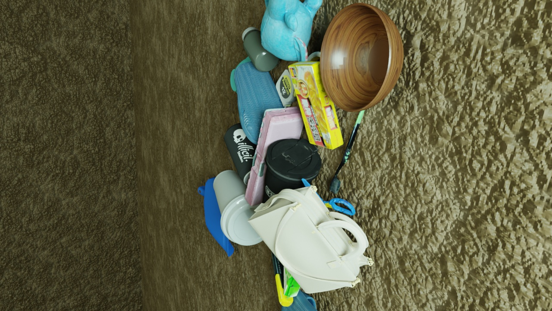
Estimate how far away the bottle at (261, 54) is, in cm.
87.4
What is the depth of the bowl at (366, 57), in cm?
56.8
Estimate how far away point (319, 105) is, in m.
0.679
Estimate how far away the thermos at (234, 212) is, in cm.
99.5
